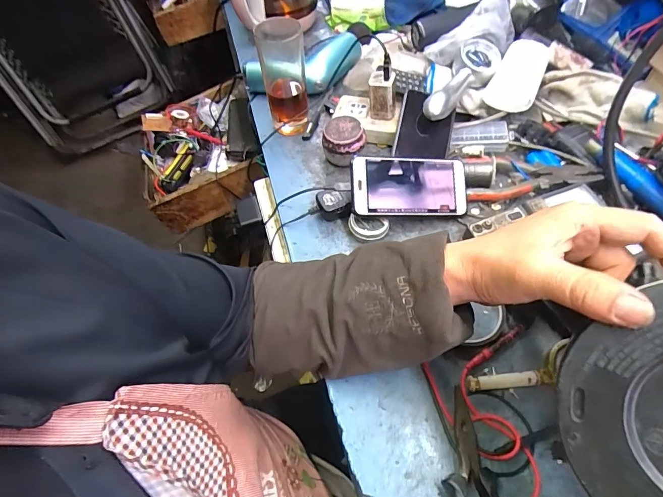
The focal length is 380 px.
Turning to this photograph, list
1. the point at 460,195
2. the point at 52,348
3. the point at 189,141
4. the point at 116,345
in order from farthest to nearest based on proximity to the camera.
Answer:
1. the point at 189,141
2. the point at 460,195
3. the point at 116,345
4. the point at 52,348

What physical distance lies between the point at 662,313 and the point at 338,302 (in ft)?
0.687

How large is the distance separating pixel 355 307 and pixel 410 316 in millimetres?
47

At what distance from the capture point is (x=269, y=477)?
33.9 centimetres

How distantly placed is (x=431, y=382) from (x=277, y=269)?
193 mm

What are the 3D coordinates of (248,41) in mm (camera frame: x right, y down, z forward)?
(-171, -429, 786)

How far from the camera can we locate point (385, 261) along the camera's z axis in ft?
1.042

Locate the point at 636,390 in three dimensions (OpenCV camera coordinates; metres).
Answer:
(0.167, 0.078, 0.208)

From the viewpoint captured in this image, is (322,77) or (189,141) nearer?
(322,77)

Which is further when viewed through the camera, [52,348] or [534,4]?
[534,4]

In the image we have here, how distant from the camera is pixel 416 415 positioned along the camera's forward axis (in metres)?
0.374

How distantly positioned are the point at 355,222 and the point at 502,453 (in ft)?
0.943

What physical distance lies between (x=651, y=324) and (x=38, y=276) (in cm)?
34.0

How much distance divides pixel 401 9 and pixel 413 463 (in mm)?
728

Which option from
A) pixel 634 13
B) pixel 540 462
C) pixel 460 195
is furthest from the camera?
pixel 634 13

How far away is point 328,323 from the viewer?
334mm

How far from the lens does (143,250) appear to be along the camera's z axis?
300 mm

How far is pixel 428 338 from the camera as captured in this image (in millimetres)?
310

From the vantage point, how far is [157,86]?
1753mm

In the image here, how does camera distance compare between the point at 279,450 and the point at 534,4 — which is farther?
the point at 534,4

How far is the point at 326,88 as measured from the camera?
0.650 meters

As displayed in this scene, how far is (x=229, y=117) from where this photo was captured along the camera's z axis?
80.8 centimetres

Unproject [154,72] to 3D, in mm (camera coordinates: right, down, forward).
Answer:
(-785, -778, 1685)
